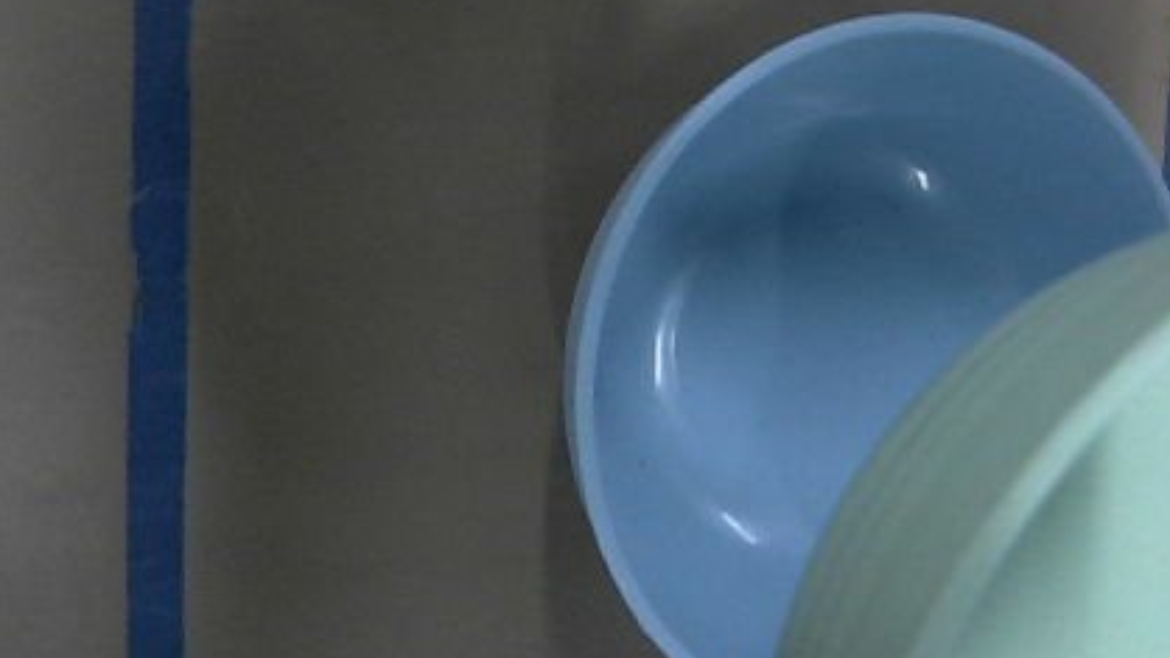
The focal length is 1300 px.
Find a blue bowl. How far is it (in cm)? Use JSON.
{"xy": [899, 175], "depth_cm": 27.8}
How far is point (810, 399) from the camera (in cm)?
28.6
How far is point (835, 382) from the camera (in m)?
0.29
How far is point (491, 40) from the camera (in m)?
0.26
